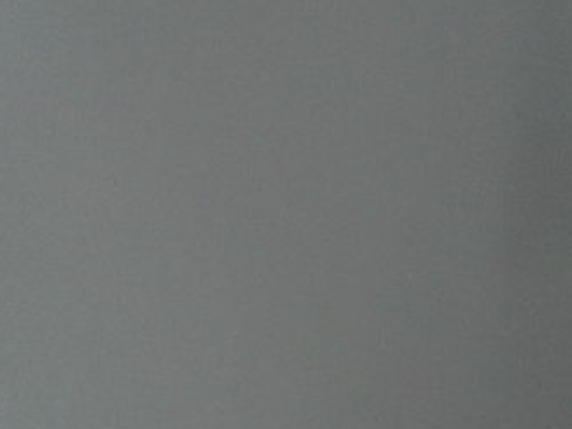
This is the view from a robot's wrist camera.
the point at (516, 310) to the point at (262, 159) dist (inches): 5.1
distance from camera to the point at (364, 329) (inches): 14.0
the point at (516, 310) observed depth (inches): 14.1
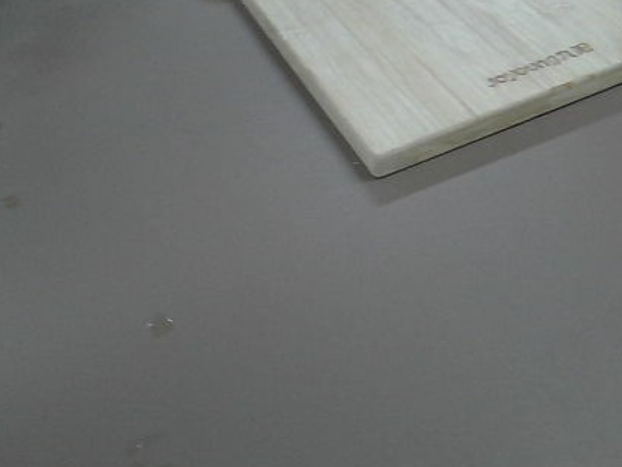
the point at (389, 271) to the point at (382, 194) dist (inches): 2.1
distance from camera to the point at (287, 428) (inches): 11.5
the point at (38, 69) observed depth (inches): 20.3
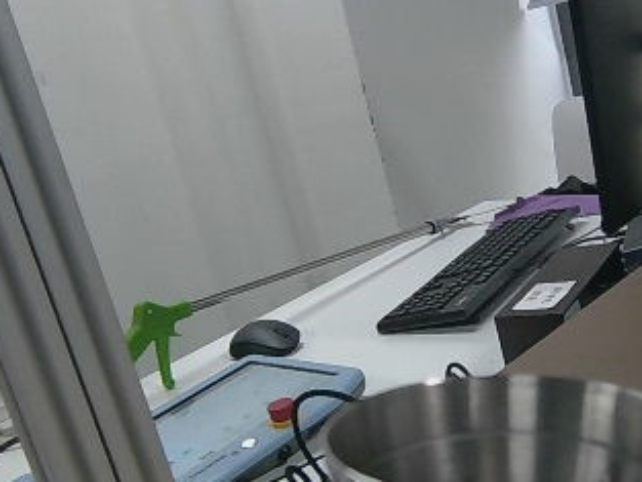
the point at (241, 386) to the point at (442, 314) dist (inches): 10.5
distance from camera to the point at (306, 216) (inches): 107.3
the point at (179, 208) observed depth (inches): 113.9
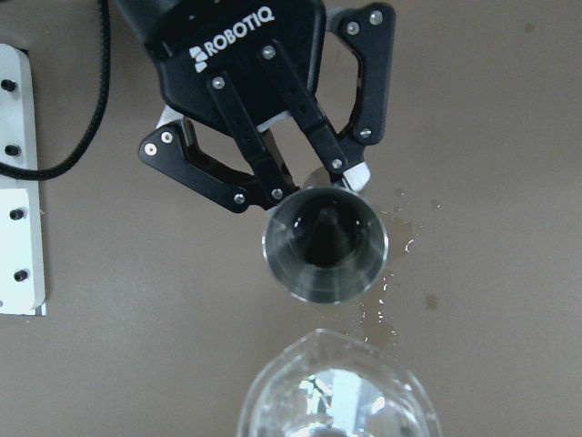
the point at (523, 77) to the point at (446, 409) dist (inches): 11.4
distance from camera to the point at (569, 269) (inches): 13.7
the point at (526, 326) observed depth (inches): 14.0
